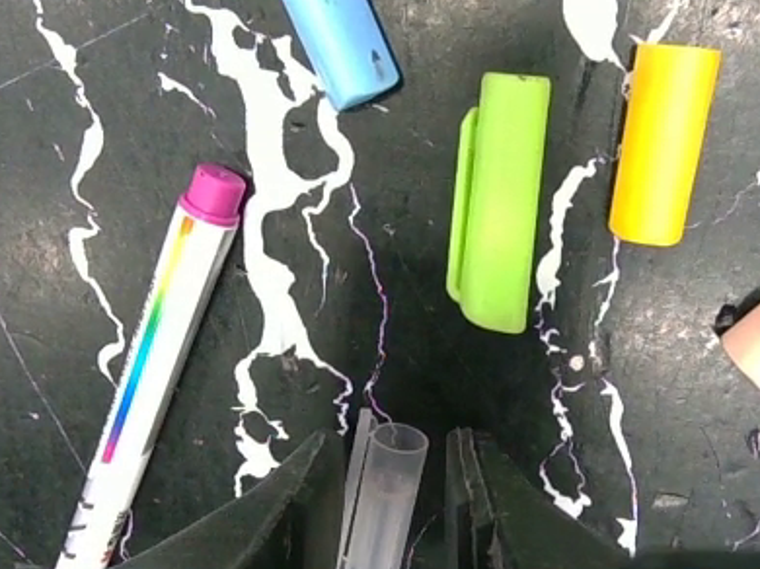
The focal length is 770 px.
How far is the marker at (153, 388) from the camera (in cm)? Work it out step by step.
Physical size ≈ 1.0 cm
Opposite edges: (121, 377), (172, 395)
Size in the image = √((172 − 121)² + (395 − 377)²) = 54 px
Depth = focal length × physical size ÷ size in the image = 770 × 1.0 ÷ 54 = 14.3 cm
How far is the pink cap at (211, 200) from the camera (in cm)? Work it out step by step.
Physical size ≈ 1.0 cm
Opposite edges: (205, 221), (223, 167)
Size in the image = √((223 − 205)² + (221 − 167)²) = 57 px
Depth = focal length × physical size ÷ size in the image = 770 × 1.0 ÷ 57 = 13.5 cm
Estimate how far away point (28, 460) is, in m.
0.168
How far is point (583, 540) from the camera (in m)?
0.089
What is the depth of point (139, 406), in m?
0.148
